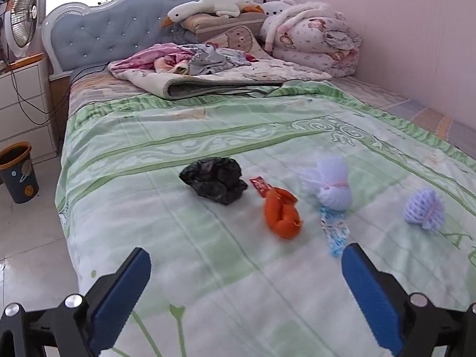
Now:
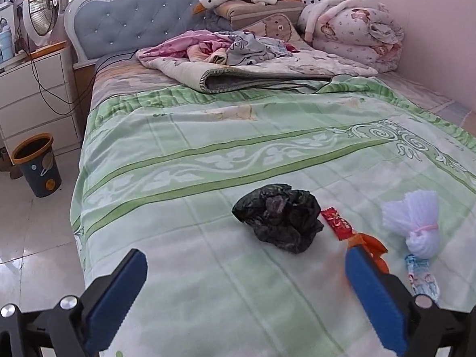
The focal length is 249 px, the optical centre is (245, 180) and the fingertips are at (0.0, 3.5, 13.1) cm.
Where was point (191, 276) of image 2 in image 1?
[148, 219]
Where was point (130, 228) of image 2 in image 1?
[105, 193]
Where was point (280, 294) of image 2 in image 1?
[211, 228]
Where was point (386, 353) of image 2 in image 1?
[295, 274]
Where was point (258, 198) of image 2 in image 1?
[196, 164]
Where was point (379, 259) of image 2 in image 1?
[290, 206]
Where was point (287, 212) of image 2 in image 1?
[216, 171]
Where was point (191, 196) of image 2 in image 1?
[151, 171]
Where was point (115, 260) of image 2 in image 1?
[93, 214]
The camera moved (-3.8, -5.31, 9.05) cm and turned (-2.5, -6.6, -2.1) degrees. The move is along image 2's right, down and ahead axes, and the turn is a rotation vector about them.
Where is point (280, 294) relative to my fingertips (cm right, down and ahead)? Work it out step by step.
Match in image 1: (211, 228)
Lens distortion: too large to triangulate
Depth ≈ 19.1 cm
Right of the camera ≈ 2.9 cm
Down from the camera ≈ 9.5 cm
From the fingertips = (right, down, depth) − fingertips = (2.9, 9.5, 19.1) − (0.0, 3.5, 13.1) = (2.9, 6.0, 6.0) cm
Between the fingers? no
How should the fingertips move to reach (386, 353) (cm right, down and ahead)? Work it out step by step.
Match in image 1: (295, 274)
Lens distortion: too large to triangulate
Depth ≈ 14.0 cm
Right of the camera ≈ 11.3 cm
Down from the camera ≈ 13.9 cm
From the fingertips = (right, down, depth) − fingertips = (11.3, 13.9, 14.0) − (0.0, 3.5, 13.1) = (11.3, 10.4, 0.9) cm
Between the fingers? no
